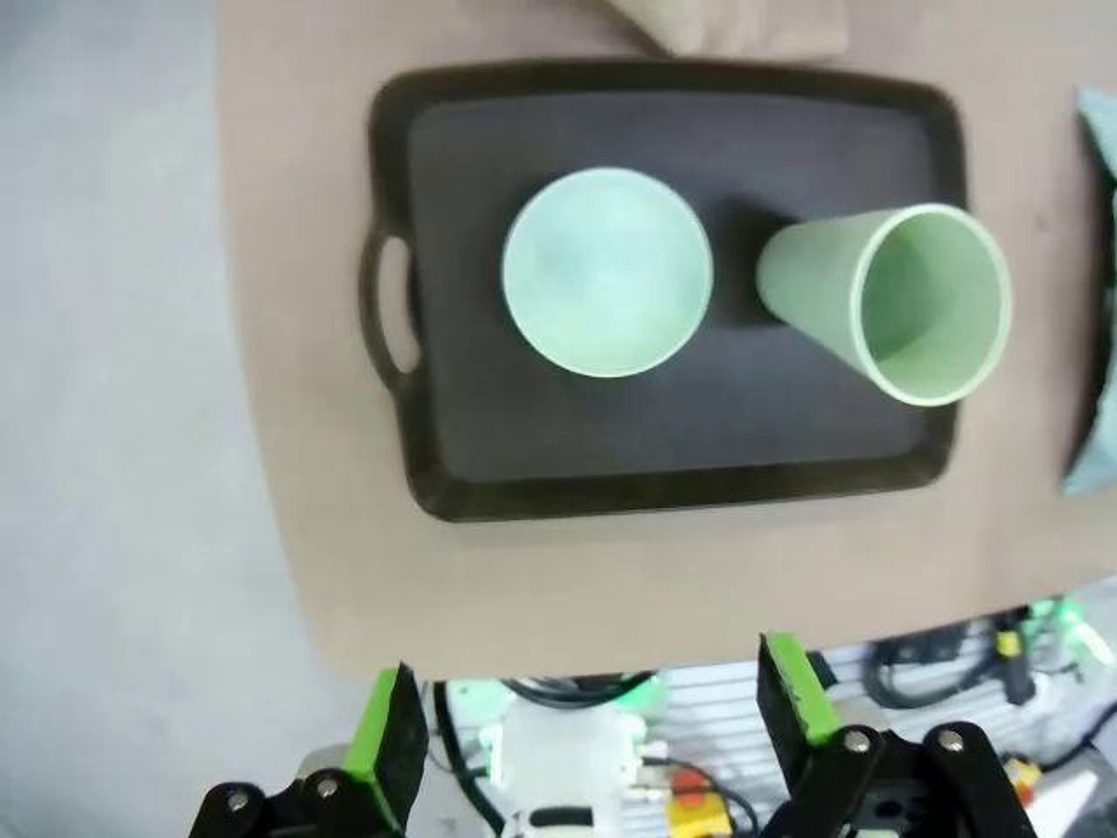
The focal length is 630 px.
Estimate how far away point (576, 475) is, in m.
0.452
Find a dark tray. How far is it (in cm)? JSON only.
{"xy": [751, 418], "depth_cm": 45.2}
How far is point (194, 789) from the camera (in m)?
1.602
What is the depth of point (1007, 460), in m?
0.496
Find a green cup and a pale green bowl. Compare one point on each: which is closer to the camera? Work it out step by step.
Green cup: at (901, 292), depth ≈ 32.0 cm
Pale green bowl: at (606, 252), depth ≈ 38.6 cm
Depths: 32.0 < 38.6
Closer to the camera: green cup
